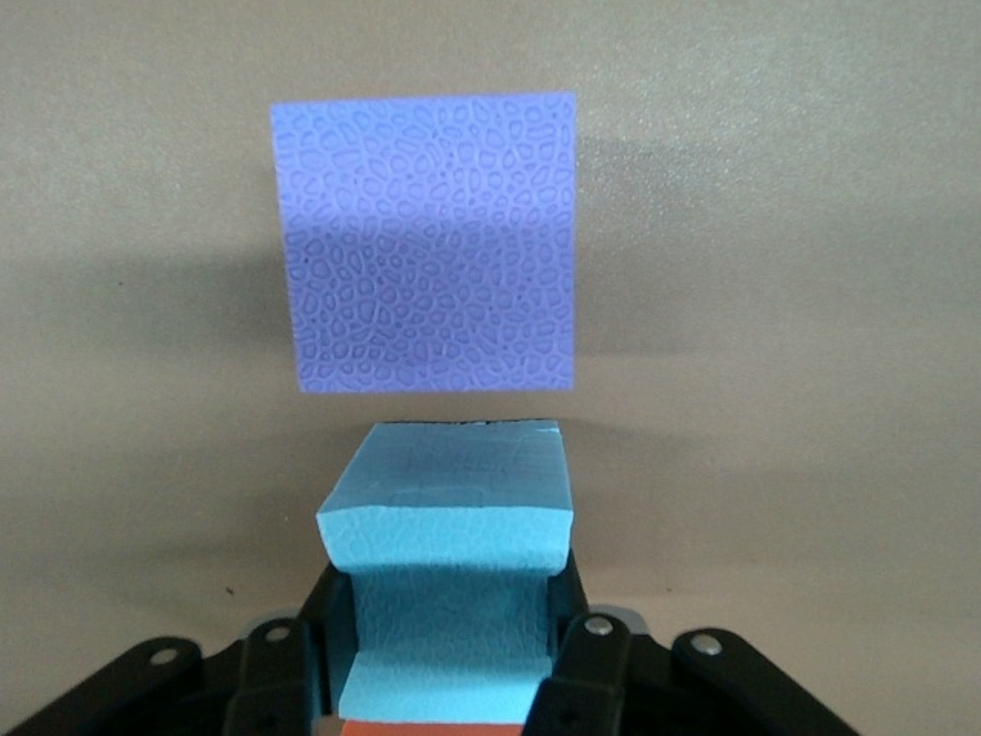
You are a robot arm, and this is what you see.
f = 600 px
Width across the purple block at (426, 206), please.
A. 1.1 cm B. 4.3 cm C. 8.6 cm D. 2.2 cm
C.
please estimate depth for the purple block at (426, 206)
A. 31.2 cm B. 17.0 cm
B.
